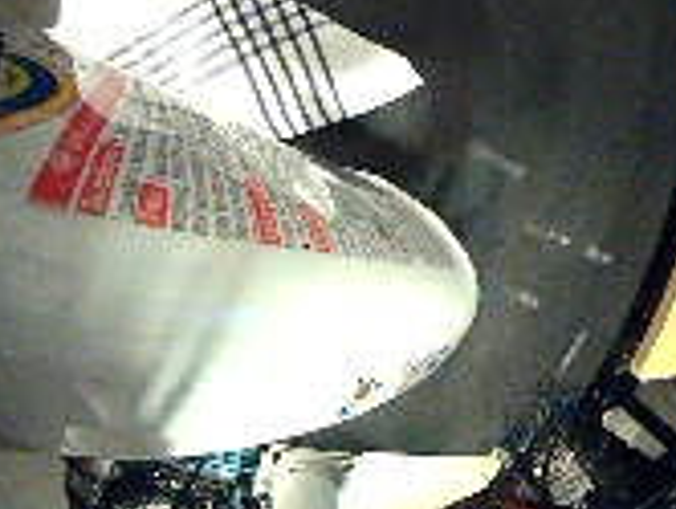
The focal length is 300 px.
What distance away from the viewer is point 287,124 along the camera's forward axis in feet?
0.61

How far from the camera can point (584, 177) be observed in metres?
0.21

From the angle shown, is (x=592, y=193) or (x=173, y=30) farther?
(x=592, y=193)

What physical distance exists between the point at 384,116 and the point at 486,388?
282 millimetres

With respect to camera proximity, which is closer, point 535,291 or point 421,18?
point 421,18

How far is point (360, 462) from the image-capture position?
1.389 feet

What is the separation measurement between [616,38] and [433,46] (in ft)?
0.67

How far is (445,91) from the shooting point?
0.637 ft

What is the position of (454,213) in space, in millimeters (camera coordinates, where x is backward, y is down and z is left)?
(-224, -31, -90)

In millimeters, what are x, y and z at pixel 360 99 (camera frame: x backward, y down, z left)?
(-180, -99, -13)

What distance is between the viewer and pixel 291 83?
0.17 m

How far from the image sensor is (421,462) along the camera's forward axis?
0.43 meters

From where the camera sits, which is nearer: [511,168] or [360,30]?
[360,30]

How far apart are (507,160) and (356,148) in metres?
0.12

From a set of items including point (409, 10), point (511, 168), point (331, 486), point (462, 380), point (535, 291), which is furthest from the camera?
point (331, 486)

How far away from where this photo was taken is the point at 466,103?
0.20 m

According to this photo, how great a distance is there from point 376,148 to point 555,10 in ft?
0.68

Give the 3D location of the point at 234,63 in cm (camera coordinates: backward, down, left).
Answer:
(-16.3, -11.5, 6.8)

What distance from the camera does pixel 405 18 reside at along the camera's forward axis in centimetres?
17.6

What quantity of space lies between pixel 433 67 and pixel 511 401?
345mm

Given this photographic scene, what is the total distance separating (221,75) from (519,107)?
0.22 metres

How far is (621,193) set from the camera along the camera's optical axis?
21.8 cm

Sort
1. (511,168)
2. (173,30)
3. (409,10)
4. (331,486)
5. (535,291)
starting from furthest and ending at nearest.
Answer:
(331,486)
(535,291)
(511,168)
(409,10)
(173,30)
